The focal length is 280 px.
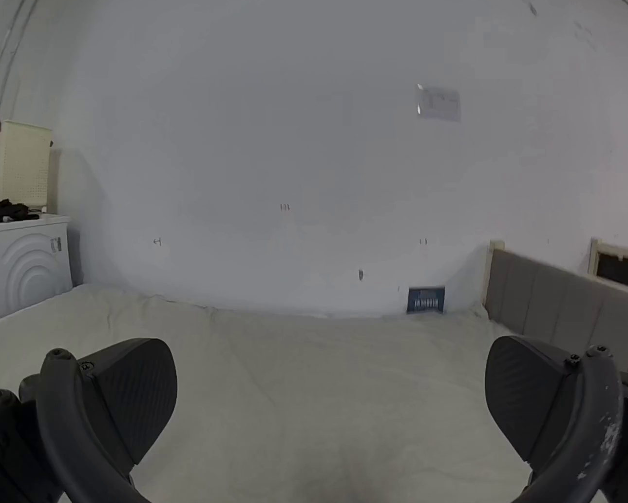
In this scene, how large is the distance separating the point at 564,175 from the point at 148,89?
2.28 metres

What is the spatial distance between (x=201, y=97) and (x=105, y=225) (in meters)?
0.86

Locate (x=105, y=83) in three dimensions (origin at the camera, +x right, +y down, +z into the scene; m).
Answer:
(-1.249, -0.895, 1.103)

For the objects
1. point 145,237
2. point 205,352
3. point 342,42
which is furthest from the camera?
point 145,237

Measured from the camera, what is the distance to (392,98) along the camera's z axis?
1.05m

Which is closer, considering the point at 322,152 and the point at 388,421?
the point at 388,421

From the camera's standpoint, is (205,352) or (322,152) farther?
(322,152)

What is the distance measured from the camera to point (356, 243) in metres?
1.17

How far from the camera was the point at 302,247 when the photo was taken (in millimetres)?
1188

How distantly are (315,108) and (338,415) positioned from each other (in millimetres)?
1115

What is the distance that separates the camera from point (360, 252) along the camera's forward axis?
1.18 m

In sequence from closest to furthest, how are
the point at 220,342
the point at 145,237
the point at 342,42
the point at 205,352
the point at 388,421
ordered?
1. the point at 388,421
2. the point at 205,352
3. the point at 220,342
4. the point at 342,42
5. the point at 145,237

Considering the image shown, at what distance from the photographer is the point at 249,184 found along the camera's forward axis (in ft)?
3.79

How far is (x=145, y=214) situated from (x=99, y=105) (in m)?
0.75

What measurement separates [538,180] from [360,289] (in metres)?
1.07

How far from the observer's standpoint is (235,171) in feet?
3.77

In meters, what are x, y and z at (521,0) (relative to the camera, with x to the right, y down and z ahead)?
(1.244, -1.452, 0.836)

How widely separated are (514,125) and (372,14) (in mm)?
905

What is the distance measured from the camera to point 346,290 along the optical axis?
1.21 m

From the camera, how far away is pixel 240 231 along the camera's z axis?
1.19m

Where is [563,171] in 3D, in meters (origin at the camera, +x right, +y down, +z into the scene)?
(1.347, -0.374, 1.038)

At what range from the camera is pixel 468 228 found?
113.2cm

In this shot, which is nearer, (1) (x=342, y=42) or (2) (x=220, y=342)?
(2) (x=220, y=342)
